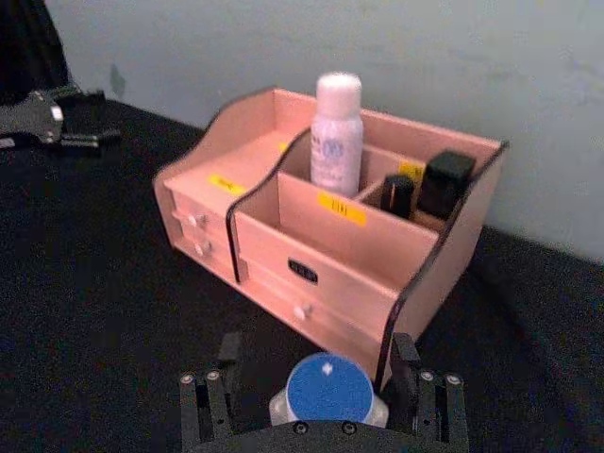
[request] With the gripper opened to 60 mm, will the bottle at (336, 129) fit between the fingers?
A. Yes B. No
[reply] A.
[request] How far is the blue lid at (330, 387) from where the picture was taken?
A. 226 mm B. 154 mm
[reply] A.
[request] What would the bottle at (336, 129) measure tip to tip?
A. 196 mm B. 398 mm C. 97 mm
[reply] C.
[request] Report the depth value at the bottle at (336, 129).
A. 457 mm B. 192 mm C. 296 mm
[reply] C.
